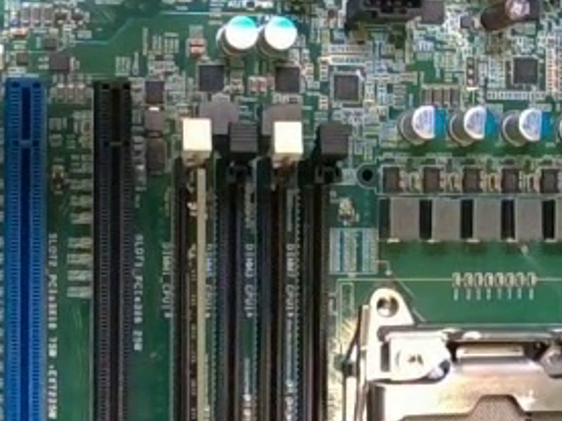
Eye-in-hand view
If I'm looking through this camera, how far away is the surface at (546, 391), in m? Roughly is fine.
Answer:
0.21
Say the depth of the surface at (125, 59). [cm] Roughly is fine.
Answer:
19
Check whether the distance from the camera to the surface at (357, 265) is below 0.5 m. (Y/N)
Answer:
Y
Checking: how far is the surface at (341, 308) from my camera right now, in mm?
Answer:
205
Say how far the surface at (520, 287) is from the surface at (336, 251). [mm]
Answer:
49
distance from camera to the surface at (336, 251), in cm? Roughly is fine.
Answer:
21
